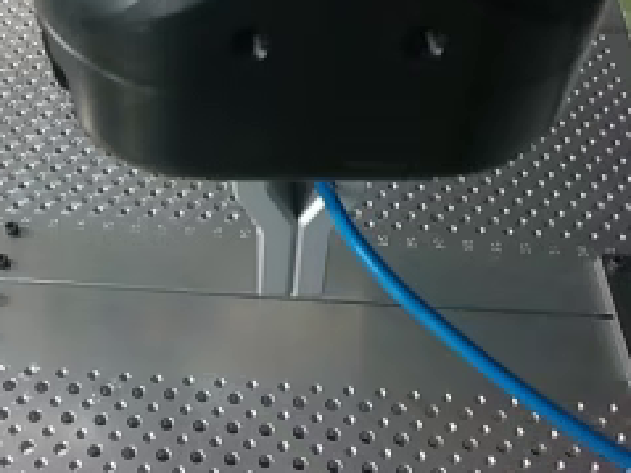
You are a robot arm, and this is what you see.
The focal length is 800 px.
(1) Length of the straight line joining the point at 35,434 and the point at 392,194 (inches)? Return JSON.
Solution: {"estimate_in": 12.2}
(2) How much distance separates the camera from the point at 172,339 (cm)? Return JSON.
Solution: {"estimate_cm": 51.2}
